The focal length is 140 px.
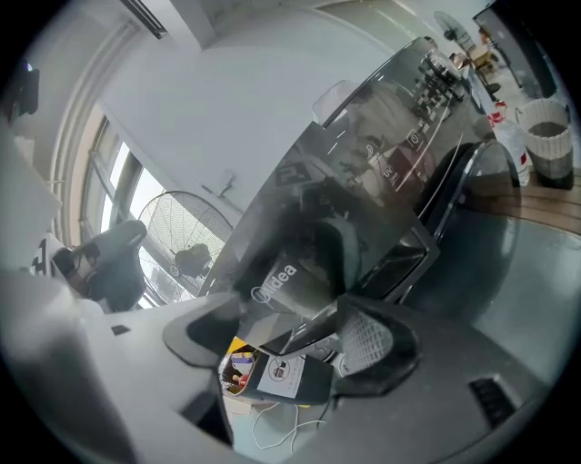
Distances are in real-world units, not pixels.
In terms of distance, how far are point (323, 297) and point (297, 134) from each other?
0.916 metres

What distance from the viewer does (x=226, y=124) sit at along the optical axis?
2.349 feet

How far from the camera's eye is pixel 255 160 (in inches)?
30.76

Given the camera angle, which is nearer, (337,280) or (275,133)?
(337,280)

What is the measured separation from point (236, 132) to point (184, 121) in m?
0.473

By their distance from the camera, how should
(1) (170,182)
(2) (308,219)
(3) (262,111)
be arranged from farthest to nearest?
(1) (170,182) → (3) (262,111) → (2) (308,219)

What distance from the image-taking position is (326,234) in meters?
0.095

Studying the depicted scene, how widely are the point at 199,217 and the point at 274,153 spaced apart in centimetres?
66.0

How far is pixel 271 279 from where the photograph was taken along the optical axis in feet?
0.333

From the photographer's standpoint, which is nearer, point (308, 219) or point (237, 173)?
point (308, 219)

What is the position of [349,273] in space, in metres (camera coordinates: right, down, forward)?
(0.046, 0.033, 0.101)

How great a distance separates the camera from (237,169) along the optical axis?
2.600 ft

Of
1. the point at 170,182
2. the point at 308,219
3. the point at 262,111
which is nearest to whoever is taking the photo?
the point at 308,219

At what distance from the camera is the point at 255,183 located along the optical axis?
2.680 feet

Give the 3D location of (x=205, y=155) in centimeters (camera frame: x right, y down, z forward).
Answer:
(-56.5, -50.7, 76.3)

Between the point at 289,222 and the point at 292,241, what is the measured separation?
0.014 m

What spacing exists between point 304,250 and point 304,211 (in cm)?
2.8

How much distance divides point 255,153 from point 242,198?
292 millimetres

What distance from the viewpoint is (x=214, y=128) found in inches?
28.24

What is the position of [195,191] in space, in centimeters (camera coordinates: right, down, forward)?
(-65.6, -27.8, 81.5)

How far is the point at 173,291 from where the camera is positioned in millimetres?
1356

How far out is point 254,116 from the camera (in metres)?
0.708

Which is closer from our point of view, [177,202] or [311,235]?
[311,235]
